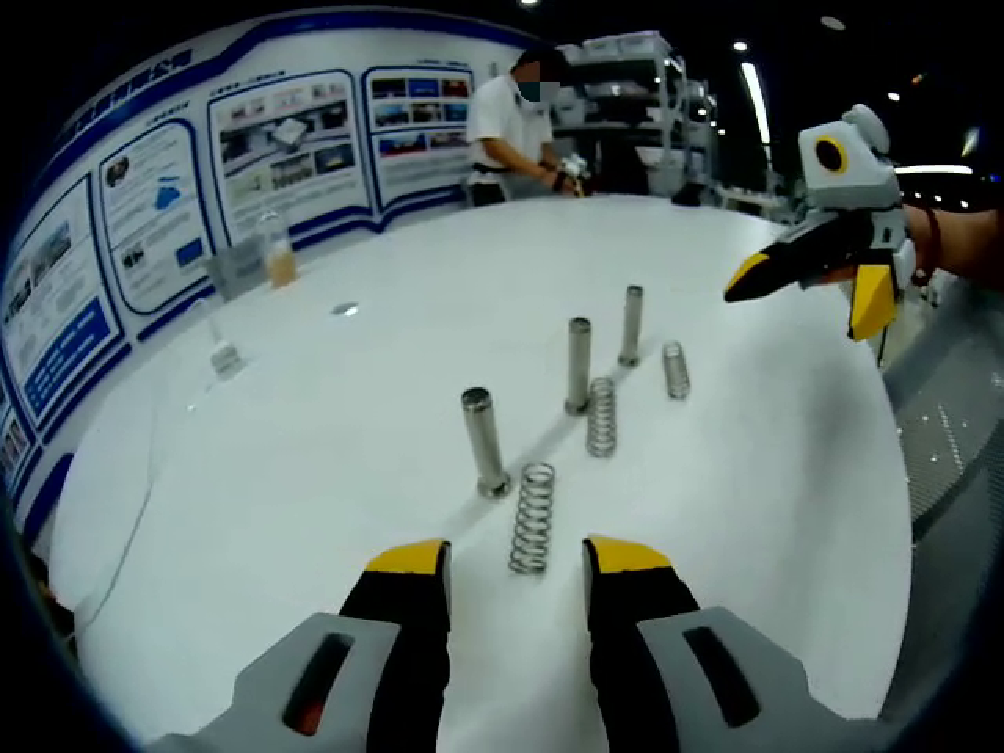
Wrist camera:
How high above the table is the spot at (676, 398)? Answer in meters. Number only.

0.000

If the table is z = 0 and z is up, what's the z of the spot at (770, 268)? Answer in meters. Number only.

0.083

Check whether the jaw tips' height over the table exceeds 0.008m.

yes

